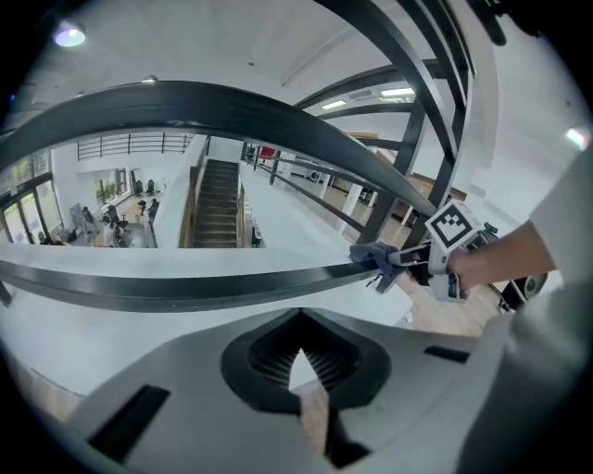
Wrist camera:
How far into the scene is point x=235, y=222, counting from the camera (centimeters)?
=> Around 393.8 cm.
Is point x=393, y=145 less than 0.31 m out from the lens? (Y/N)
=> N
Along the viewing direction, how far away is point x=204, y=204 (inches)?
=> 144.9 in, roughly.
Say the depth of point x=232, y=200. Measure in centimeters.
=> It's about 415.1 cm away.
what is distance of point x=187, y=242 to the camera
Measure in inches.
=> The depth is 116.5 in.
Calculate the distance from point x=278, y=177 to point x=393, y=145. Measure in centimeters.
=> About 124.9 cm, straight-line.
